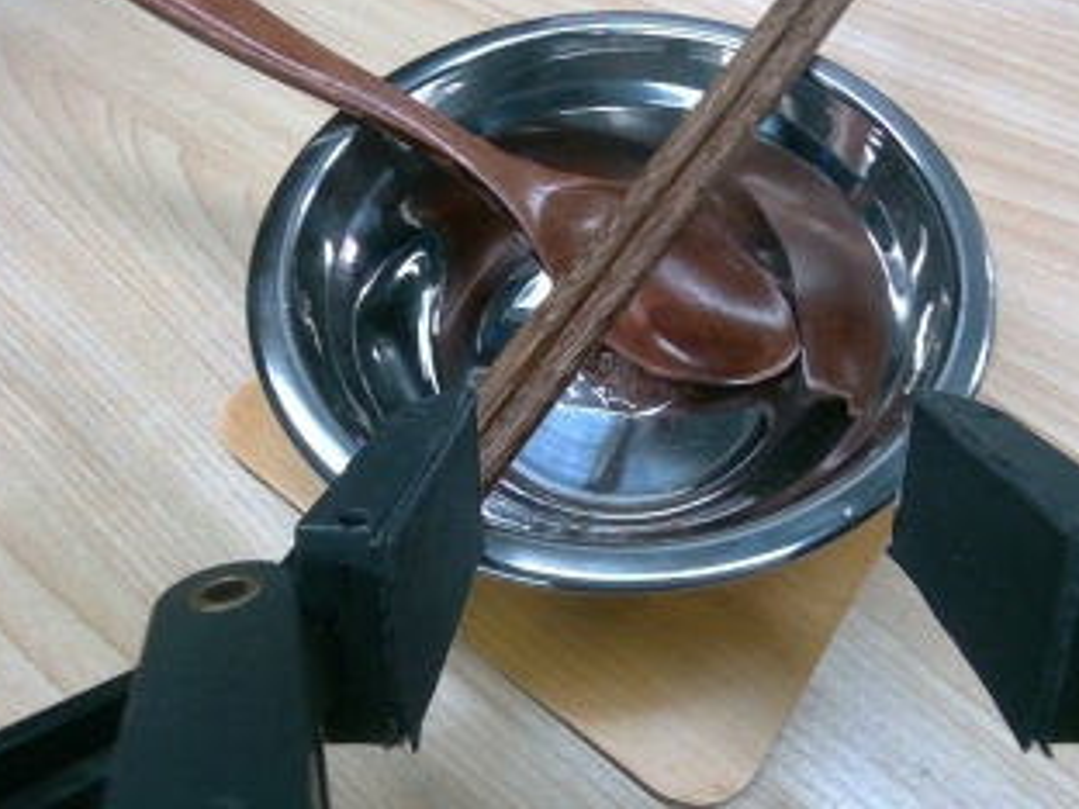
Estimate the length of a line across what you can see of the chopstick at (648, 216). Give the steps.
Real size ≈ 1.0 cm
Opposite edges: (627, 201), (671, 234)
Apparent size = √((671 - 627)² + (234 - 201)²) = 55 px
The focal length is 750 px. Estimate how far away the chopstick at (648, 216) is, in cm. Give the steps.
Distance from the camera = focal length · real size / apparent size = 750 · 1.0 / 55 = 13.6 cm
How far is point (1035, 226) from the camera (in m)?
0.21
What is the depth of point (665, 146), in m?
0.14
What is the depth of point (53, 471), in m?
0.17
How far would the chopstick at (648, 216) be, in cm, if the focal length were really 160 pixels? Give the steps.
Distance from the camera = focal length · real size / apparent size = 160 · 1.0 / 55 = 2.9 cm
